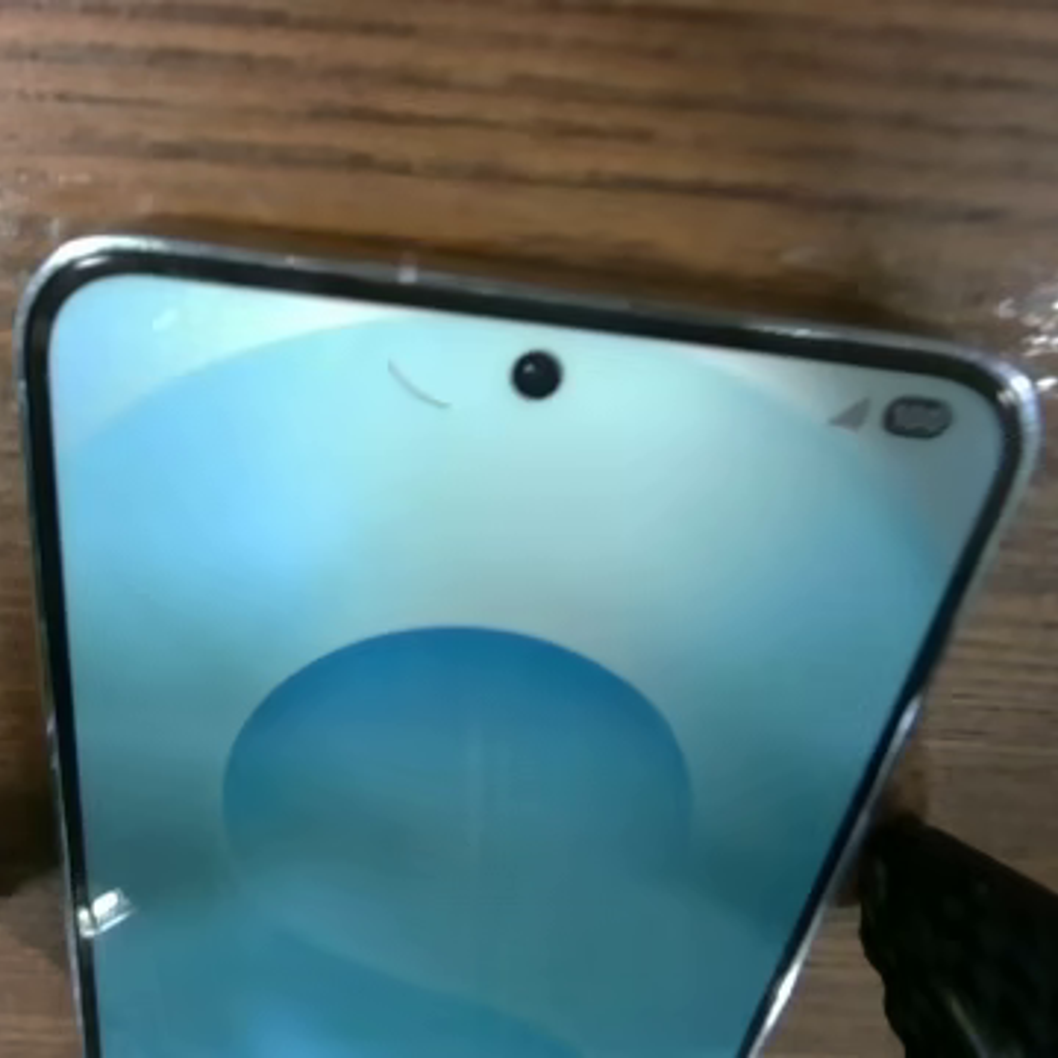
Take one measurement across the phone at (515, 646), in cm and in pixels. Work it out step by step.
Actual size ~ 7.6 cm
Opposite edges: (45, 646), (938, 646)
Size in pixels = 938 - 45 = 893 px
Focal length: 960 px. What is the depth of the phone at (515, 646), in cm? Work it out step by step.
Depth = focal length * actual size / size in pixels = 960 * 7.6 / 893 = 8.2 cm
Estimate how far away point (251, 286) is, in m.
0.066
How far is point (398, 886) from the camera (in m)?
0.091
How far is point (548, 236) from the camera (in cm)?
6.8
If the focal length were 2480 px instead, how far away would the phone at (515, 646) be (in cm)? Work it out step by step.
Depth = focal length * actual size / size in pixels = 2480 * 7.6 / 893 = 21.1 cm
